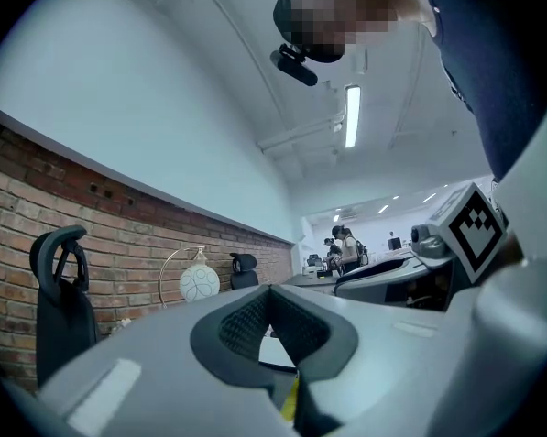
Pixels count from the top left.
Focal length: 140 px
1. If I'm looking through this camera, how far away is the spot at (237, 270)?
approximately 100 centimetres
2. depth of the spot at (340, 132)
approximately 206 centimetres
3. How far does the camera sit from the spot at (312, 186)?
approximately 346 centimetres
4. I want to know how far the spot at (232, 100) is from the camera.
approximately 139 centimetres
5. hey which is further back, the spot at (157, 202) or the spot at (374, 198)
the spot at (374, 198)
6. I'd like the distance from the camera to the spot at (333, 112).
approximately 192 centimetres
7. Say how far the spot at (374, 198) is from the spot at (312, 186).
approximately 153 centimetres
